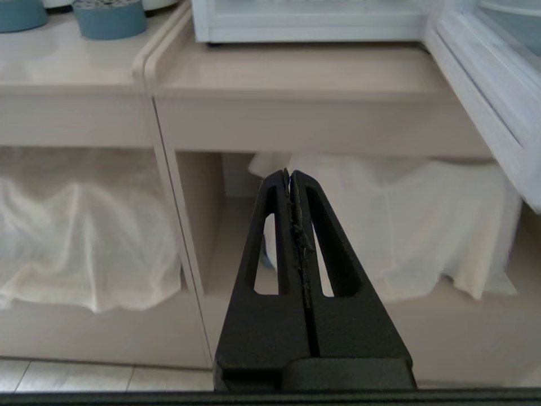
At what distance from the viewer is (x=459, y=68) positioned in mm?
395

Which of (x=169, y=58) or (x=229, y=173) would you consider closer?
(x=169, y=58)

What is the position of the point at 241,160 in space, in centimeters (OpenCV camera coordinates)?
(-7.7, -11.2, 96.6)

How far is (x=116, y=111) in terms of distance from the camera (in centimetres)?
50.8

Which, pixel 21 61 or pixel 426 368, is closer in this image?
pixel 21 61

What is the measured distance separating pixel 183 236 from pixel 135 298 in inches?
9.55

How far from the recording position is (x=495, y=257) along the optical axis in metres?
0.80

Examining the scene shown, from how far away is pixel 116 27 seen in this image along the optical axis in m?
0.61

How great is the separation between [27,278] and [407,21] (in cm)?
92.9

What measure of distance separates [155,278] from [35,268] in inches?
11.62

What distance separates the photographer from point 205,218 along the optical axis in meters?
0.79

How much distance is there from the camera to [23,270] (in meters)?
0.83

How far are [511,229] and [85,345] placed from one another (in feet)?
3.59

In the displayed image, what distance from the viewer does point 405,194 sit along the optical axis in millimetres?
707

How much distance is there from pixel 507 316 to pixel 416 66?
0.61m

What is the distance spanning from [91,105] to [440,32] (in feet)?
1.56

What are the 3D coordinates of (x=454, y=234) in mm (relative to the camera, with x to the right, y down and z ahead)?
(371, 63, 747)

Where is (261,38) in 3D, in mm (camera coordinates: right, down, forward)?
(-14, -251, 554)

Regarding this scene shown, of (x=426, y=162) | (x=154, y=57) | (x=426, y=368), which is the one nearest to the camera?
(x=154, y=57)

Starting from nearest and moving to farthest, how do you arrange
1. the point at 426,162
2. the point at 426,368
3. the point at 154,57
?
the point at 154,57 < the point at 426,162 < the point at 426,368

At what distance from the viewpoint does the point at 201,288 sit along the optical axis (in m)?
0.79

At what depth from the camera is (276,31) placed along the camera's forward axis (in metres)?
0.55

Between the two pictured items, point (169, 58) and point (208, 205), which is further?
point (208, 205)
